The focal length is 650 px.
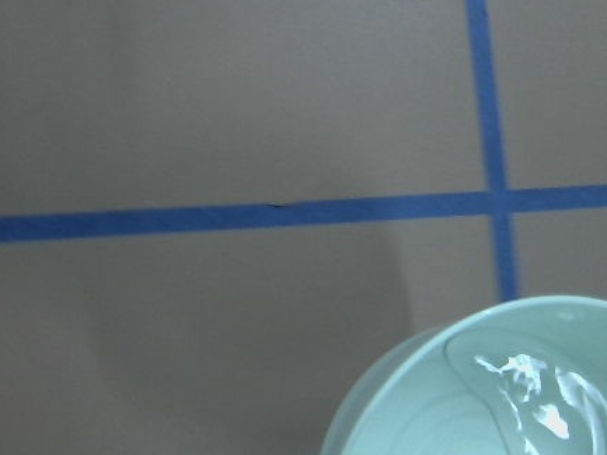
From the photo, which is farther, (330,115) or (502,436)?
(330,115)

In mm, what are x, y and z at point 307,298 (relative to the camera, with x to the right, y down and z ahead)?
(2, 29, 270)

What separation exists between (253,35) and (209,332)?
0.123m

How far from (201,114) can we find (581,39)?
0.173 m

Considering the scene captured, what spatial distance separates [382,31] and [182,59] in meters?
0.085

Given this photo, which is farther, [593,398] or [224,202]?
[224,202]

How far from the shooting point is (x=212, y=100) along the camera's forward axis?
0.262 m

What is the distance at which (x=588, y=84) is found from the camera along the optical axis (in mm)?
294

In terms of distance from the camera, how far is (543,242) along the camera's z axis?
0.290 metres

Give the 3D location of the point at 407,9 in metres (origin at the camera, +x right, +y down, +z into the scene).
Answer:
(0.044, -0.094, 0.278)

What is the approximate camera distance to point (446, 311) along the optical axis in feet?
0.923

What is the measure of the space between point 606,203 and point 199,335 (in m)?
0.187

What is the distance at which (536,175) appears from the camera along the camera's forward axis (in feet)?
0.948

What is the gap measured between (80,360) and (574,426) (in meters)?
0.181

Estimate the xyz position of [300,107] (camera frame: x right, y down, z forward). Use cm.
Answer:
(-0.1, -5.0, 26.9)

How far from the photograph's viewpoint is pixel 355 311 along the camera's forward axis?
0.274 metres

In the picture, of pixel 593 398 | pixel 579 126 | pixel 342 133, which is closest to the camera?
pixel 593 398

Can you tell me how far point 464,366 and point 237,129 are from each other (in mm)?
126

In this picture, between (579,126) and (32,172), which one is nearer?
(32,172)

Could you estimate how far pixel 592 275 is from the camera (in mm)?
294

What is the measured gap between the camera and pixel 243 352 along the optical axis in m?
0.265

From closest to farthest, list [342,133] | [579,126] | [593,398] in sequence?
[593,398], [342,133], [579,126]

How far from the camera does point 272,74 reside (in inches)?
10.50
